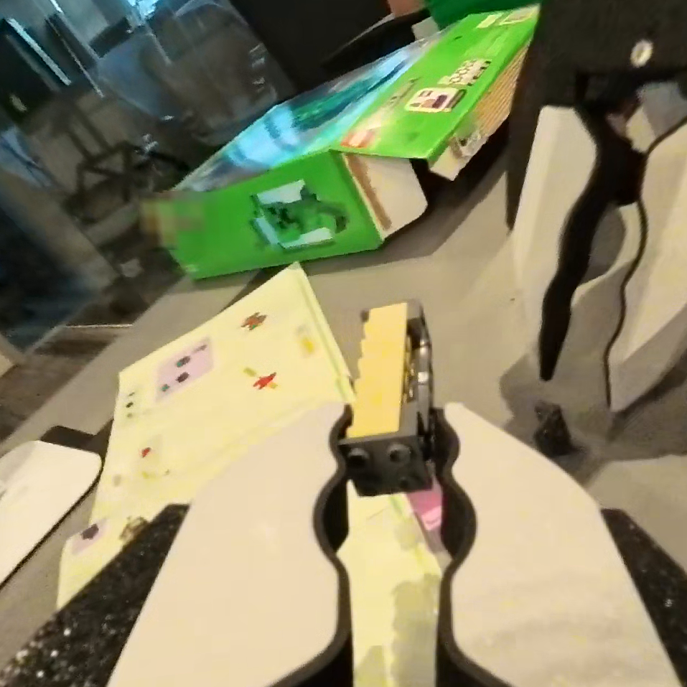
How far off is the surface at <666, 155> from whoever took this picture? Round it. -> 0.17 meters
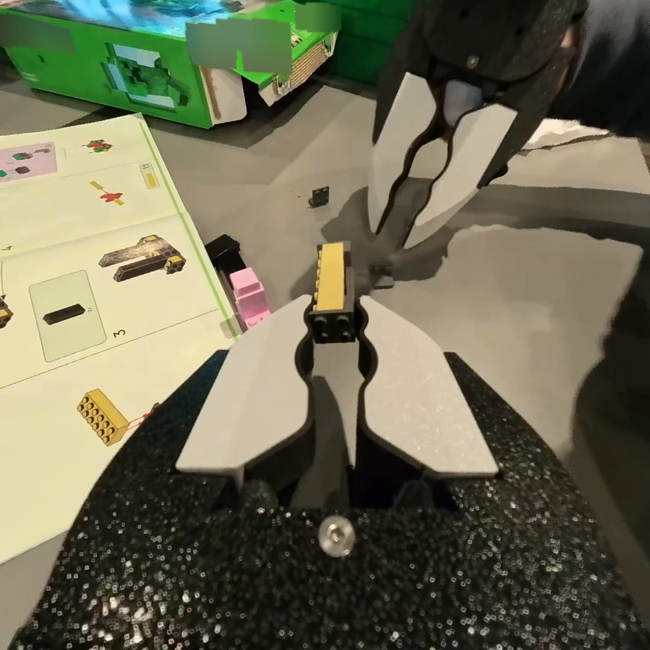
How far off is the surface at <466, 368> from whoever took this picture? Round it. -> 0.09 meters
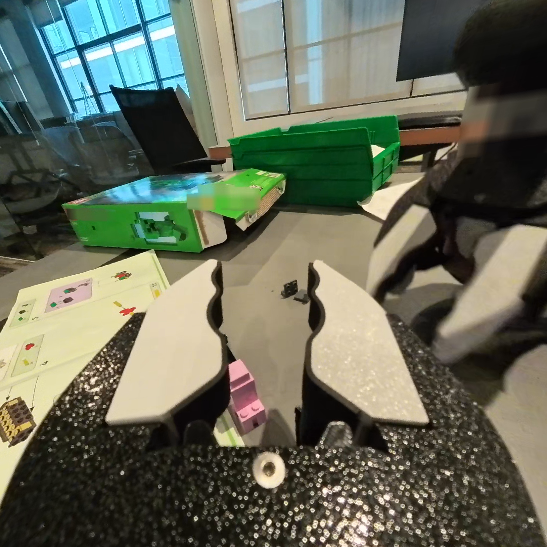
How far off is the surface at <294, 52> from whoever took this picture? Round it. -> 3.55 meters
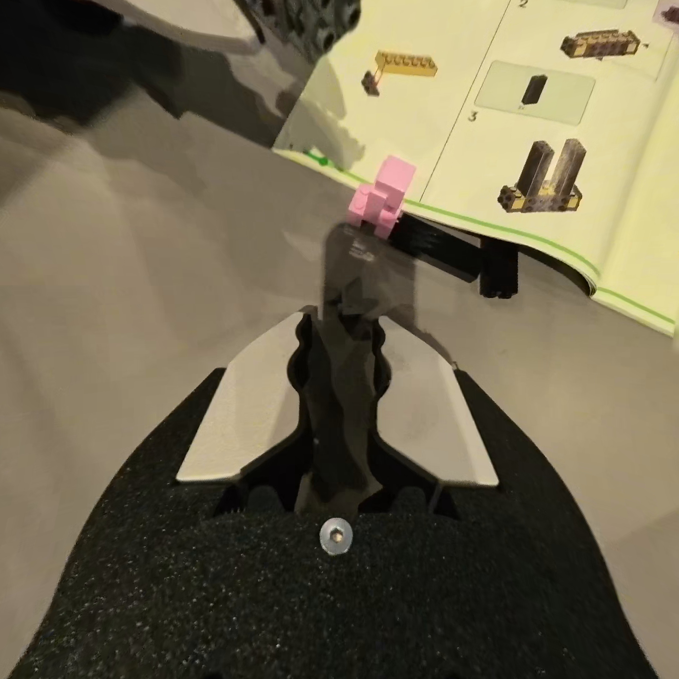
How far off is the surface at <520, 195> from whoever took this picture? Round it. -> 0.14 meters
